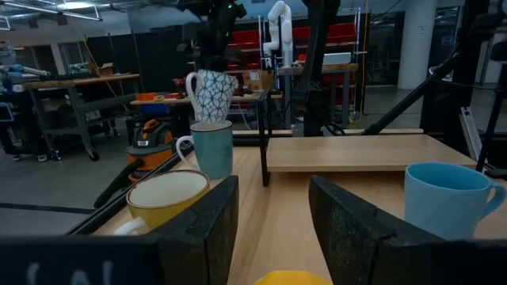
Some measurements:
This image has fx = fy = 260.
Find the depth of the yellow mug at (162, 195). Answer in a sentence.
The depth of the yellow mug at (162, 195) is 11.4 in.
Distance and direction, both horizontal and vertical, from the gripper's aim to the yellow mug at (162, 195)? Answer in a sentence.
Depth aside, aligning with the yellow mug at (162, 195) needs a move of 4.5 in left and 3.8 in down.
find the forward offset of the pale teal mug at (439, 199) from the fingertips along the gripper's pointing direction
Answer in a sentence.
In the pointing direction, the distance still to close between the jaws and the pale teal mug at (439, 199) is 6.7 in.
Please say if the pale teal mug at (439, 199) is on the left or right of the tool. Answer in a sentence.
With respect to the fingers, the pale teal mug at (439, 199) is located on the right.
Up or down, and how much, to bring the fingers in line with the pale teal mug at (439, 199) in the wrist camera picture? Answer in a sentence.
The TCP, moving up or down in the tool frame to center on the pale teal mug at (439, 199), needs to go 4.4 in down.
